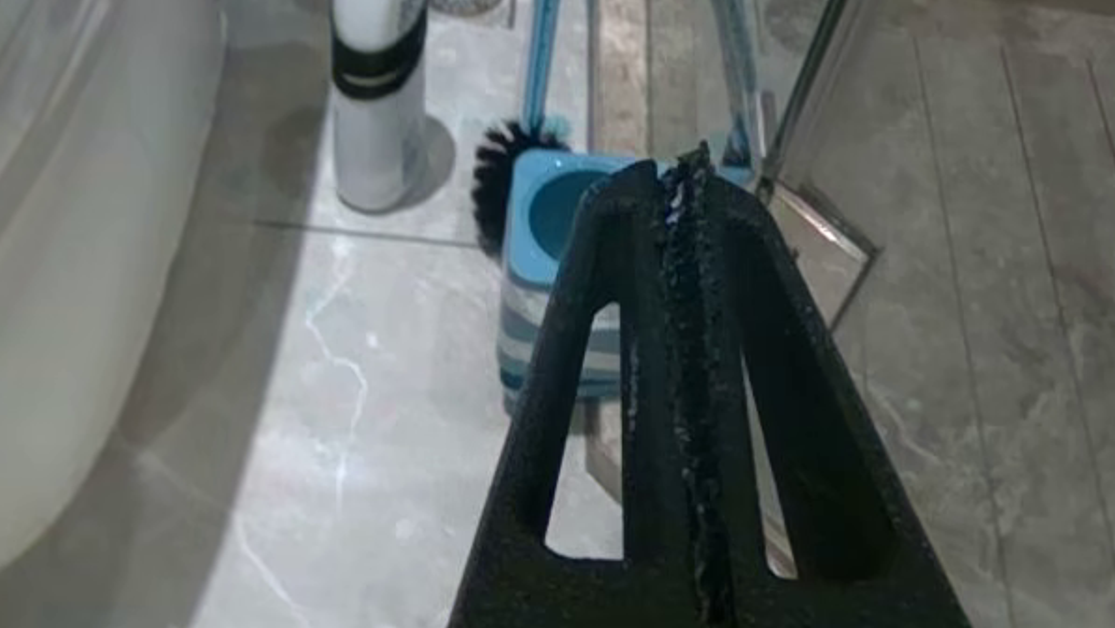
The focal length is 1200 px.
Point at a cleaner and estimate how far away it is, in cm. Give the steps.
Location: (376, 49)
Endpoints: (331, 42), (426, 43)
Size in the image = sqrt((426 - 331)^2 + (43 - 42)^2) = 95 px
True size ≈ 6.3 cm
Depth = focal length * true size / size in the image = 1200 * 6.3 / 95 = 79.6 cm
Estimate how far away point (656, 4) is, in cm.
100.3
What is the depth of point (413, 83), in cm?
83.0
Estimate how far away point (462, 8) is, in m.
1.037
